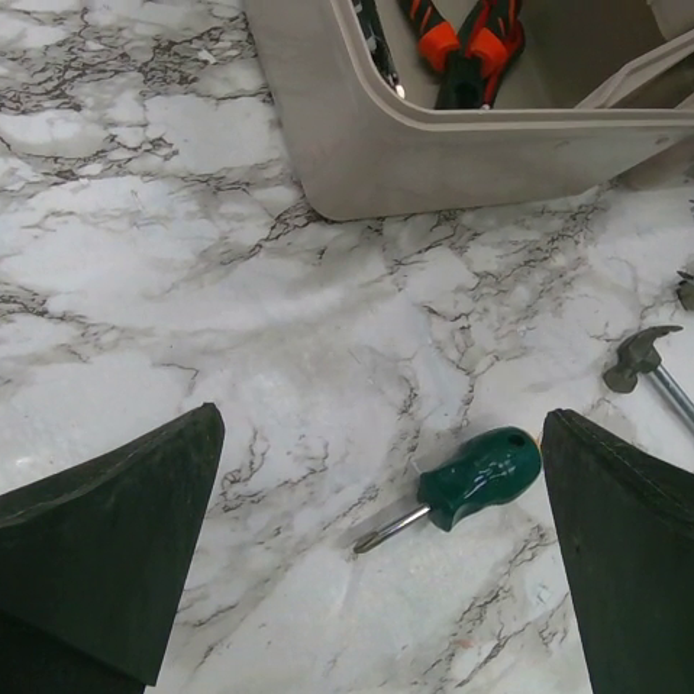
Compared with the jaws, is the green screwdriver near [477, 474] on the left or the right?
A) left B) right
B
